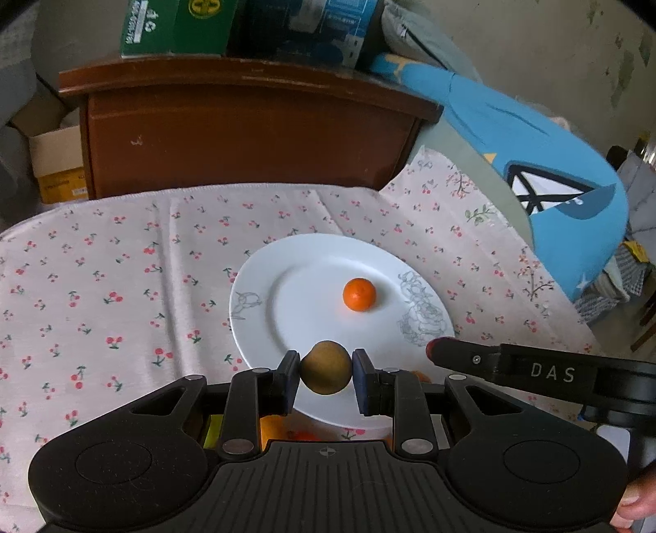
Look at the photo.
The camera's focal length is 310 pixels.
Input: Jaw opening for the green fruit at (326, 369)?
1. 6.1 cm
2. 2.4 cm
3. 3.8 cm
Output: 2
Input: Need depth of the round white plate at (285, 297) from the camera.
1. 26.1 cm
2. 15.0 cm
Output: 1
